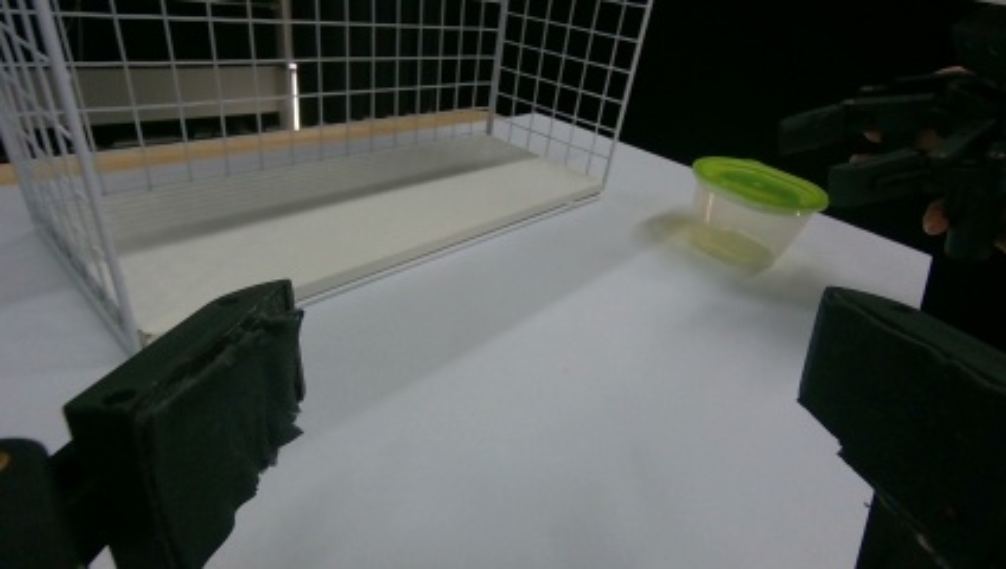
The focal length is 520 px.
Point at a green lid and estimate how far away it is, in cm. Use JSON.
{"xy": [769, 195], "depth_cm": 39.8}
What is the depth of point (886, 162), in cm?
26.9
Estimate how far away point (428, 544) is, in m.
0.182
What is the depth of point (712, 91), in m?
0.722
